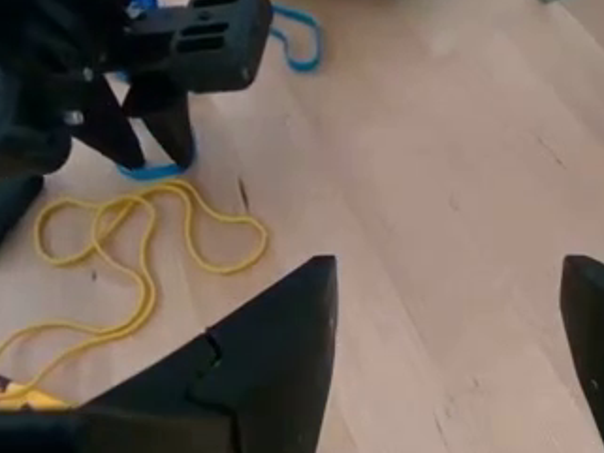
I'm wondering how far the surface at x=371, y=328 is from the surface at x=367, y=61. A rough figure will do.
178 mm
Depth of the surface at x=371, y=328 from the viewer? A rough figure will do.
298 mm
How far does the camera sit from the surface at x=268, y=403? A rough figure will do.
70 mm
Along the camera's depth axis, how much farther is the surface at x=290, y=17 than the surface at x=271, y=177? A rough figure will do.
65 mm
How much is the distance from the surface at x=396, y=271 to the surface at x=290, y=17? A rough figure will do.
208 mm
which is deeper the surface at x=127, y=213 or the surface at x=396, y=271
The surface at x=127, y=213
